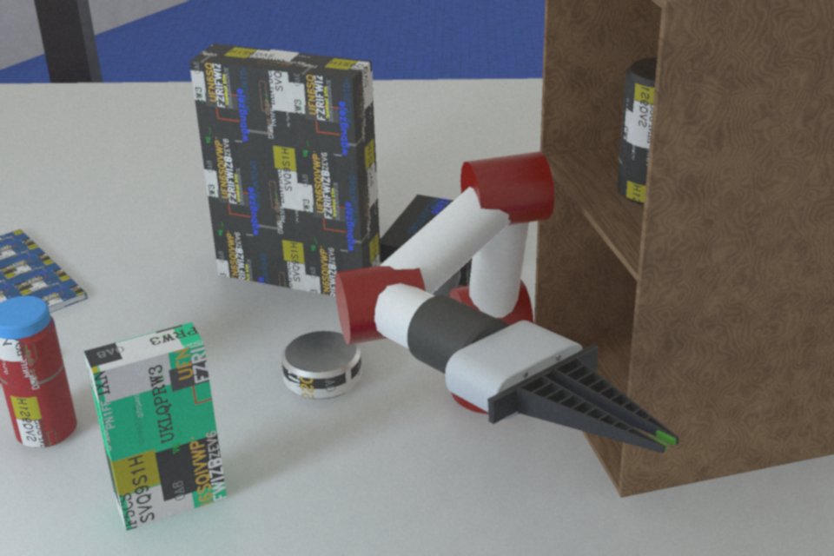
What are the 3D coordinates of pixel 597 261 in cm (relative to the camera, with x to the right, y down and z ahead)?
(19.3, -1.8, 123.9)

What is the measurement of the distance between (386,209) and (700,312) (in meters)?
0.661

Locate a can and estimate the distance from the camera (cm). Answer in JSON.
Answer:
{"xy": [321, 365], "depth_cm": 121.5}

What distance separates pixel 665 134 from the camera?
2.920 feet

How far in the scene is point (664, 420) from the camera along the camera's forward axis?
1.047 metres

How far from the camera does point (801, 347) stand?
1043mm

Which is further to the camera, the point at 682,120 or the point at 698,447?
the point at 698,447

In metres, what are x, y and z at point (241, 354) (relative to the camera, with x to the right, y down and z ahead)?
(-0.196, 0.085, 1.296)

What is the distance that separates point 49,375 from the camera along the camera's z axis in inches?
44.32

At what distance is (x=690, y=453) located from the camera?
3.533ft

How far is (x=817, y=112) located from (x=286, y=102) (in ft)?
1.929

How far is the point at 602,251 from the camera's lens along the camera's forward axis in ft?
4.051

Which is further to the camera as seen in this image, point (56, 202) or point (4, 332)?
point (56, 202)

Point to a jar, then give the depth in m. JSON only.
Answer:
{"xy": [34, 373], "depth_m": 1.114}

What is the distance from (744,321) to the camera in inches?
39.78

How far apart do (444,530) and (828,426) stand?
38.2cm

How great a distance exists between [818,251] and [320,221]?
1.897 feet

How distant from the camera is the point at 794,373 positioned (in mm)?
1059

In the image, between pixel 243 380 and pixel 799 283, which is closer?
pixel 799 283
